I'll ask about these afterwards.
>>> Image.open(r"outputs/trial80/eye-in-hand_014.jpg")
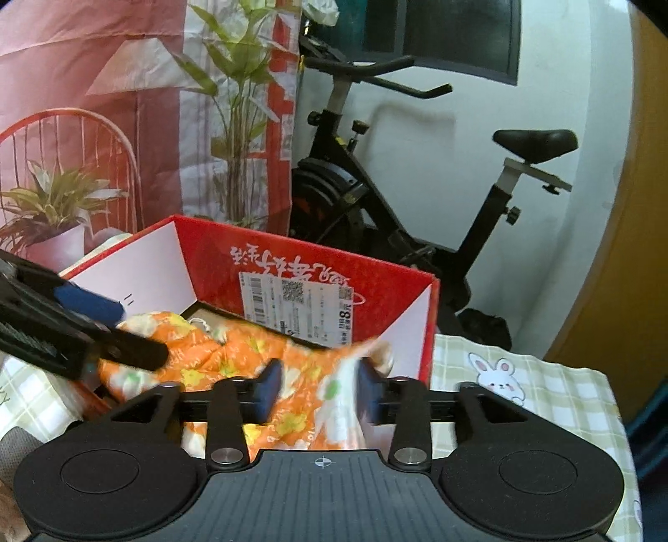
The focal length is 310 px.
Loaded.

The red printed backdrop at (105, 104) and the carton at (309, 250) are 0.549m apart.
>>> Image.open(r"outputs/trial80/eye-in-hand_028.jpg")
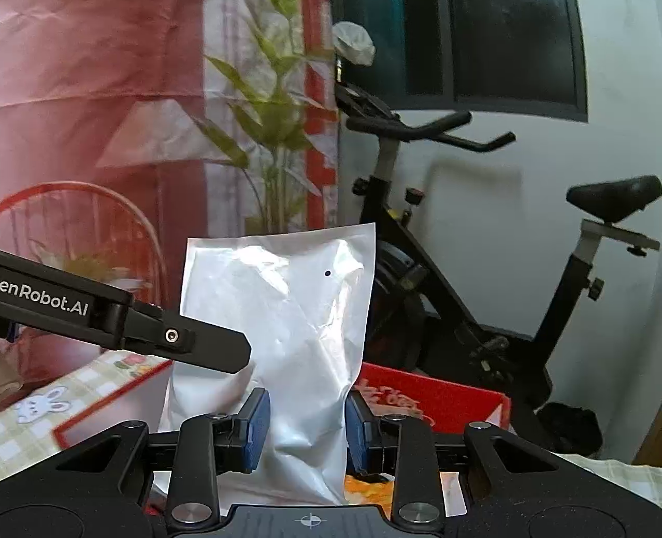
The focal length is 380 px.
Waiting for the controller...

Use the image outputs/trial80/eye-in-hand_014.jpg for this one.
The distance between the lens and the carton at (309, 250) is 0.299m.
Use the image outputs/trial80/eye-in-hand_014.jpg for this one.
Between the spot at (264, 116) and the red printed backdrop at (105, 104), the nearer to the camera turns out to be the red printed backdrop at (105, 104).
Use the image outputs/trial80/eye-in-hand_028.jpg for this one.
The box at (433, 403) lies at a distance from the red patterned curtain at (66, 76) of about 0.711m.
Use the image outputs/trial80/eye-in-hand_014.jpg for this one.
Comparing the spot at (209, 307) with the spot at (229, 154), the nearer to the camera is the spot at (209, 307).
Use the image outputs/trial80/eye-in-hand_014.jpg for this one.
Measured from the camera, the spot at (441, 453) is 0.239m away.
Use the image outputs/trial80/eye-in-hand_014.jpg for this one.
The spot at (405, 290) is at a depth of 0.281m.
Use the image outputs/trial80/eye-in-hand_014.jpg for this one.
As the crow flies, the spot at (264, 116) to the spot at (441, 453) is 0.885m.
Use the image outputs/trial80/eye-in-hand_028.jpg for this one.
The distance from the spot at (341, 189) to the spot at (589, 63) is 0.911m.
